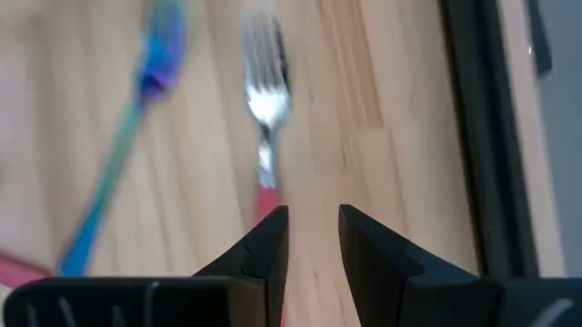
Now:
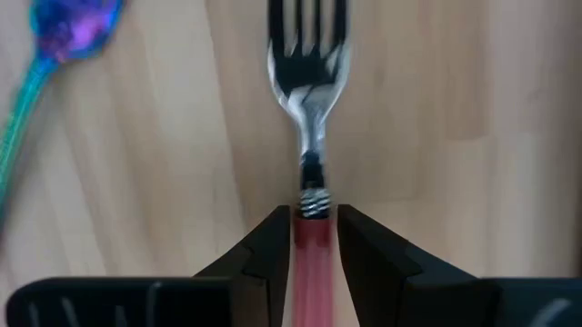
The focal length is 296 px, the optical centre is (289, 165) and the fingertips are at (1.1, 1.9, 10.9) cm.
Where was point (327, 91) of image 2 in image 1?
[279, 110]
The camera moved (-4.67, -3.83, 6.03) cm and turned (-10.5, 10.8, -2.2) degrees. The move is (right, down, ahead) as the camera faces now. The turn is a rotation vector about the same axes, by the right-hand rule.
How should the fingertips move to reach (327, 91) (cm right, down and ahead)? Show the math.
In image 1: (279, 110)
Lens distortion: small
Corrected for the turn = (279, 110) rotated by (10.5, -10.8, 2.2) degrees = (223, 47)
Shift in x = 223 - 327 = -104 px
Pixels from centre = 223 - 289 = -66 px
Depth = (focal length * move right - pixels from centre * move ahead) / shift = (296 * (-4.67) - (-66) * 6.03) / (-104) = (-1382.32 - (-397.98)) / (-104) = -984.34 / (-104) = 9.5 cm
Right of the camera = (x - centre x) * depth / focal length = (327 - 289) * 9.5 / 296 = 1.2 cm
Down from the camera = (y - centre y) * depth / focal length = (91 - 165) * 9.5 / 296 = -2.4 cm
From the fingertips = (right, down, depth) - fingertips = (1.2, -2.4, 9.5) - (1.1, 1.9, 10.9) = (0.1, -4.3, -1.4) cm
Would the fingertips close on that exact spot? no
